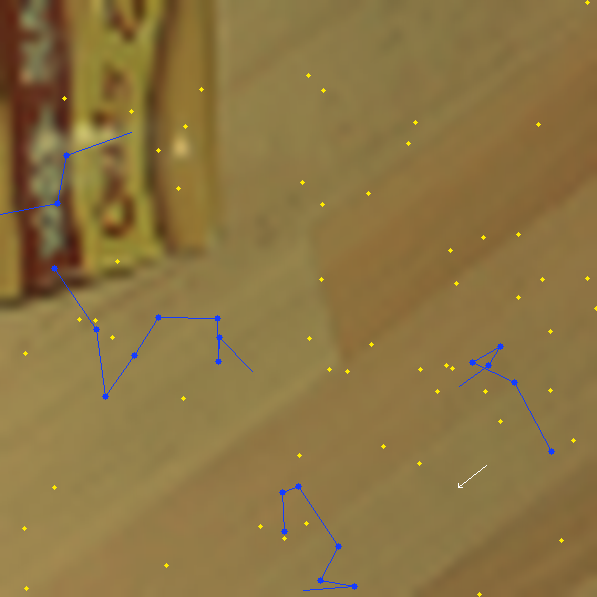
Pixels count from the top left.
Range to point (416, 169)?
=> Approximately 34.8 cm.
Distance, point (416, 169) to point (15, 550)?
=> Approximately 13.3 cm.
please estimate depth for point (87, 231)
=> Approximately 17.9 cm.
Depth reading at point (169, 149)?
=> Approximately 18.0 cm.
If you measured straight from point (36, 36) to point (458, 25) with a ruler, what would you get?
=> Approximately 18.9 cm.
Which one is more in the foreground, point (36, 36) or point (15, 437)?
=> Point (36, 36).
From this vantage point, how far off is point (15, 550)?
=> Approximately 34.0 cm.
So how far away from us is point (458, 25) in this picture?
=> Approximately 33.8 cm.
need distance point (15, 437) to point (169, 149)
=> Approximately 16.5 cm.
